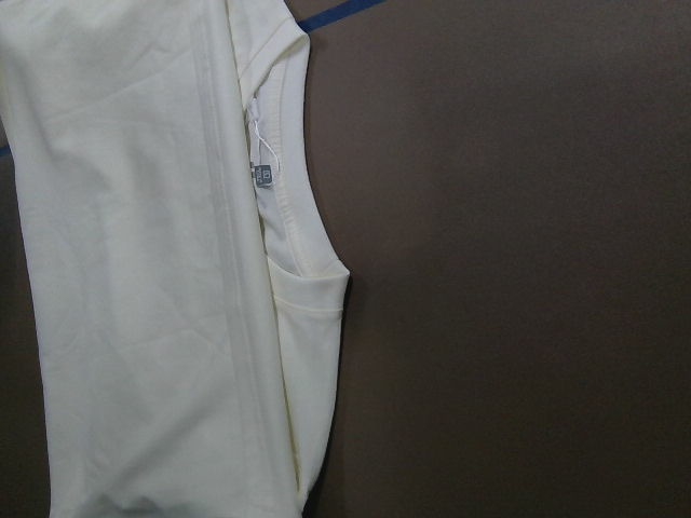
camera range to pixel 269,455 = 33.1 centimetres.
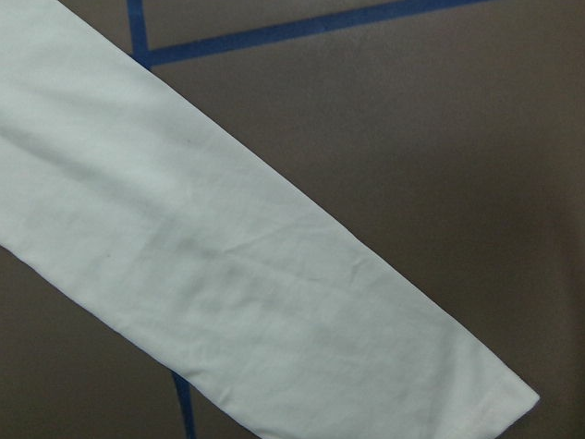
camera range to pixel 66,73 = 26.4 centimetres.
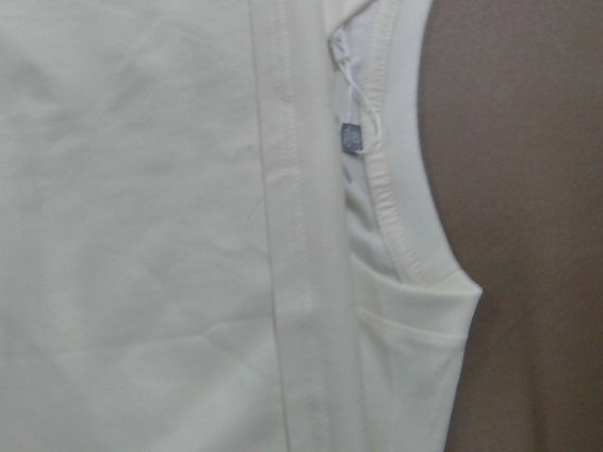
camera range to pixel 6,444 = 24.6 centimetres.
